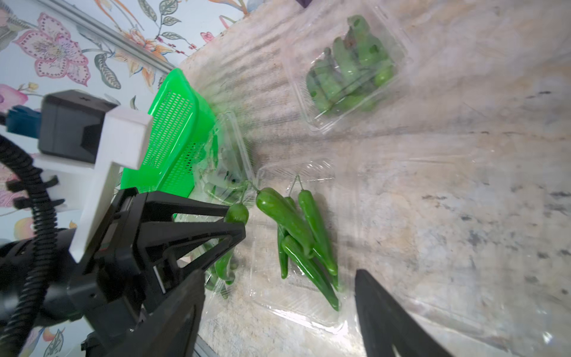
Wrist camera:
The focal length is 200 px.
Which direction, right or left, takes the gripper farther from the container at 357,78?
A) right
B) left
B
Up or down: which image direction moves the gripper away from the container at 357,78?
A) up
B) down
B
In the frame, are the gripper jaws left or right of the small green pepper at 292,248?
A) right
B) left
B
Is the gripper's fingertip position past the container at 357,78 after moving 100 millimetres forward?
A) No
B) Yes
A
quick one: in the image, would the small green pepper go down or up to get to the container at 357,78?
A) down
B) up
B
